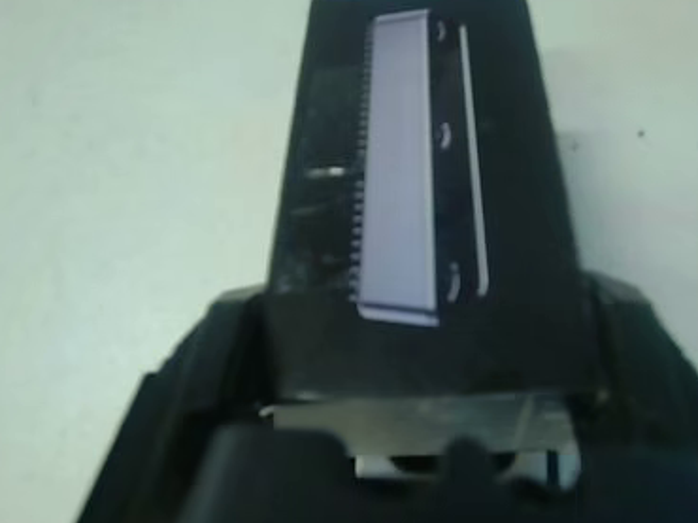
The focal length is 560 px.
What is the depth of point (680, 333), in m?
0.159
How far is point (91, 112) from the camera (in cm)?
21.4
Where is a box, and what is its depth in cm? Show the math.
Pixel: (427, 269)
Edges: (282, 201), (563, 187)
Apparent size = √((563 - 282)² + (201 - 187)²) = 281 px
Actual size ≈ 5.3 cm
Distance from the camera = focal length × actual size / apparent size = 560 × 5.3 / 281 = 10.6 cm
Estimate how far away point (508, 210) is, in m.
0.102
